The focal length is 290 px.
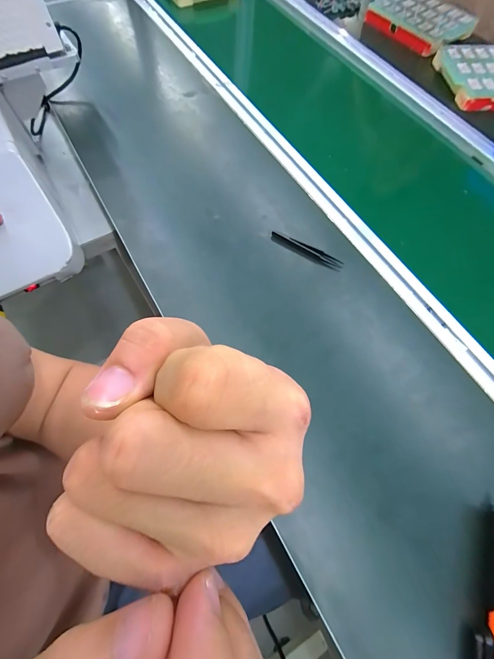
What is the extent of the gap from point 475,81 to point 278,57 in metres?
0.526

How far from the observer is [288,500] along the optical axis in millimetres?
86

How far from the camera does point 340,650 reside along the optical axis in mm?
260

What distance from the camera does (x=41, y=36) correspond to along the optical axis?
16.98 inches

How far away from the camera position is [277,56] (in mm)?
818

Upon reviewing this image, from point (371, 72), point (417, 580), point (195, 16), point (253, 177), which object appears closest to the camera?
point (417, 580)

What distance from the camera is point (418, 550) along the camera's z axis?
0.965ft

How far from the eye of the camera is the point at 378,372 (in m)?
0.367

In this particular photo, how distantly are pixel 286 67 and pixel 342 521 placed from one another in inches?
42.59

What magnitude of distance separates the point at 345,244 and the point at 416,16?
0.713 m

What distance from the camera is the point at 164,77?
60.5cm

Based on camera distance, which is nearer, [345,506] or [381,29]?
[345,506]

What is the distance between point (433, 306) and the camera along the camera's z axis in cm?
40.7

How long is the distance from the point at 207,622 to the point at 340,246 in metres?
0.431

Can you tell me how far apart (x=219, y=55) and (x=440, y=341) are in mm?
1014

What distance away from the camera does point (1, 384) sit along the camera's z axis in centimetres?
22.8

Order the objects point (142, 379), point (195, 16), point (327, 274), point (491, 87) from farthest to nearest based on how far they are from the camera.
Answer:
point (195, 16)
point (491, 87)
point (327, 274)
point (142, 379)

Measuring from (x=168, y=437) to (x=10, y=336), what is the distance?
228mm

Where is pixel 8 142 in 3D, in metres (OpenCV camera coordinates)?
(-0.330, -0.259, 0.400)

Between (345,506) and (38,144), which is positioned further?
(38,144)

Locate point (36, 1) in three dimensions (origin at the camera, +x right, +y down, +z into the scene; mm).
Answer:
(-301, -472, 410)

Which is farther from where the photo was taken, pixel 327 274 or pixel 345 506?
pixel 327 274

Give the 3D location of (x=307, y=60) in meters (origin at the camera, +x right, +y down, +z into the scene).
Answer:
(0.165, -0.726, 0.771)
